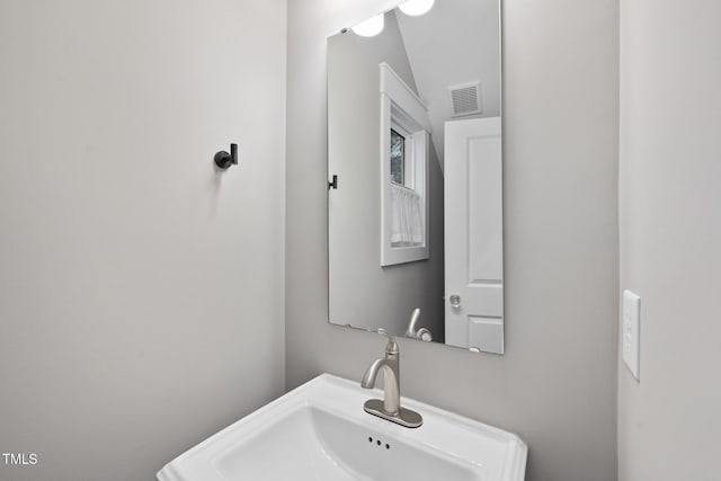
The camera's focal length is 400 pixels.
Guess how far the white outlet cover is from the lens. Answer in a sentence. It's roughly 54 cm from the lens.
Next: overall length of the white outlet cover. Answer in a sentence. It's about 12 cm long.
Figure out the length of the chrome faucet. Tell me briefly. 16 cm or so.
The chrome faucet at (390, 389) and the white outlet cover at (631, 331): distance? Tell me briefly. Approximately 41 cm.
